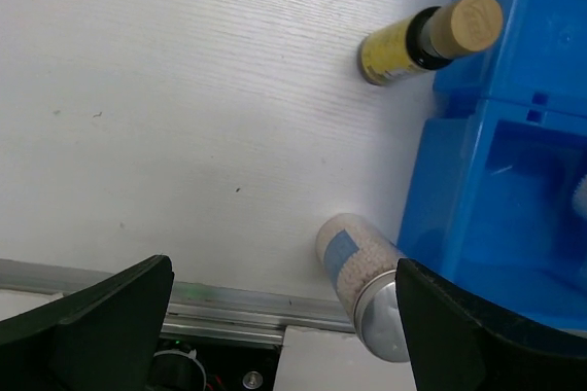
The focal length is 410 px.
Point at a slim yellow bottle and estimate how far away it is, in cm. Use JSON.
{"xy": [423, 42], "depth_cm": 23.4}
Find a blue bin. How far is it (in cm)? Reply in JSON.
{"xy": [561, 58], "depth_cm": 35.8}
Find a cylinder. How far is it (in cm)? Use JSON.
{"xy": [357, 257], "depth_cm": 28.0}
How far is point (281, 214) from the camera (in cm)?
36.9
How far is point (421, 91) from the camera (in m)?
0.354
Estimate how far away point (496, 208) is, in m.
0.389
